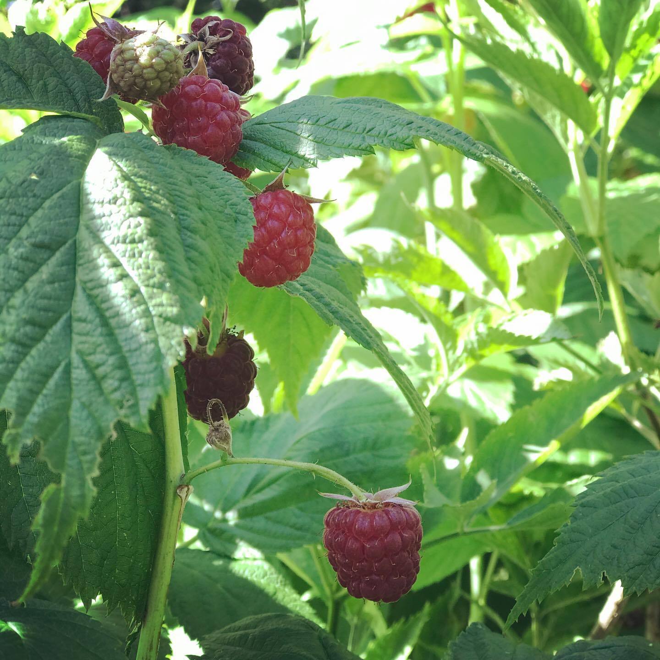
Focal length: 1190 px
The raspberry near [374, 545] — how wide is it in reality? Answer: 0.020 m
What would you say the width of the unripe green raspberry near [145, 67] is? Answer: 0.013 m
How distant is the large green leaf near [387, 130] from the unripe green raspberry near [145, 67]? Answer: 0.045 m
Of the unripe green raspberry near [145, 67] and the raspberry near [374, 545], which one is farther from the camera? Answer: The raspberry
